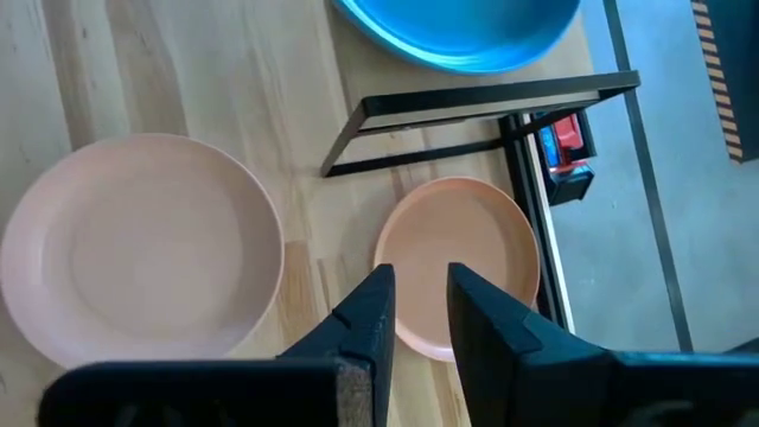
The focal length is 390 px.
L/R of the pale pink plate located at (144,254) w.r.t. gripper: left
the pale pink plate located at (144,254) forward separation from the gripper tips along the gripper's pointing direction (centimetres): 19
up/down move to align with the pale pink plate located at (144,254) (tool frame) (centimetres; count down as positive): 9
